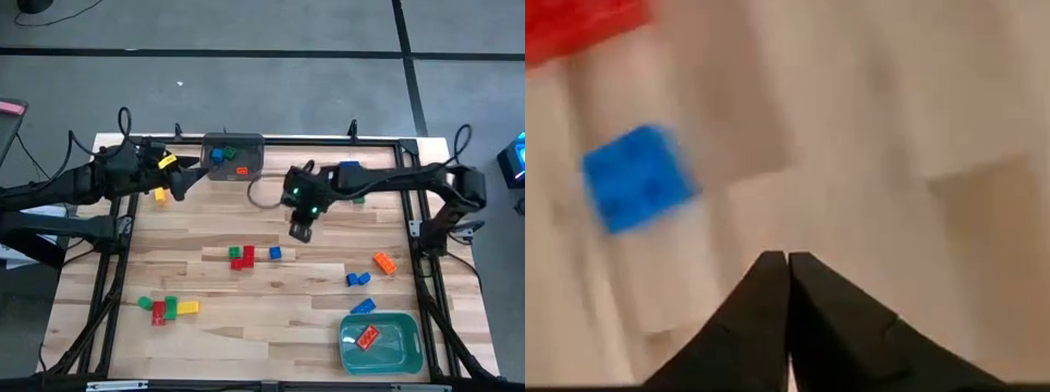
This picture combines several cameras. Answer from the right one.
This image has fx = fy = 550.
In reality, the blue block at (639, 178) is 1.5 inches wide.
